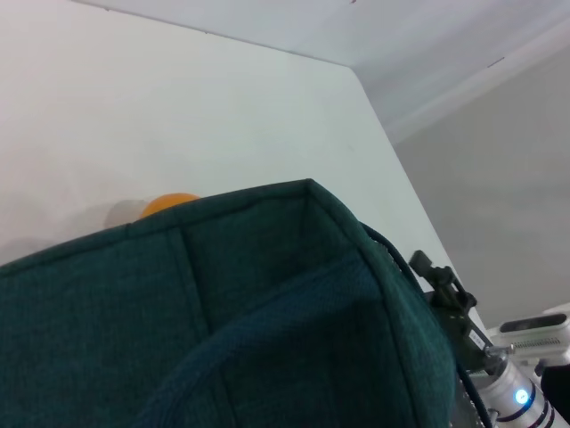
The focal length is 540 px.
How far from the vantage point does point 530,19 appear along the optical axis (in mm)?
969

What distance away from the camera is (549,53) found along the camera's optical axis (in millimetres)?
1288

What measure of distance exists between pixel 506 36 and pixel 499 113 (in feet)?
1.433

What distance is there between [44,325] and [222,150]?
10.90 inches

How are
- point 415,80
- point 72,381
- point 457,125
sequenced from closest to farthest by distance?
1. point 72,381
2. point 415,80
3. point 457,125

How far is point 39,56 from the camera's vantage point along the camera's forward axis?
0.400m

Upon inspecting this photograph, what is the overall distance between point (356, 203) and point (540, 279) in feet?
3.333

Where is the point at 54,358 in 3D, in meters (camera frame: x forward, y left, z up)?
(0.280, 0.115, -0.072)

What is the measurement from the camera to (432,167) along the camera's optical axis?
5.022 ft

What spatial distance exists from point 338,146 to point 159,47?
29.6 cm

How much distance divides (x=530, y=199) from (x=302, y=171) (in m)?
1.028

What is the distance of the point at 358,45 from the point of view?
0.782 metres

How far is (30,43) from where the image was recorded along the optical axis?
400mm

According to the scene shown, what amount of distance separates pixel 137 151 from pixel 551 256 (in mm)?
1336

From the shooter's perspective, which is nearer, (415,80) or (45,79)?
(45,79)

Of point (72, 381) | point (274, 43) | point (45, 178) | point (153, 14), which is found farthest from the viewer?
point (274, 43)

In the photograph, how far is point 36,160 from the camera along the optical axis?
0.360 m

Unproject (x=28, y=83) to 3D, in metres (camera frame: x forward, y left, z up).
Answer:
(0.382, 0.175, 0.093)

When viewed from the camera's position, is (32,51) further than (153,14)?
No

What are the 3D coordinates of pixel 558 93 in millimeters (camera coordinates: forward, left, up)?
(1343, -684, 303)

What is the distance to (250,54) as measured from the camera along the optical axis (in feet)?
2.123

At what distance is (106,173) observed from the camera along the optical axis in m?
0.402

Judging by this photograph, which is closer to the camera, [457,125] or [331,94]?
[331,94]
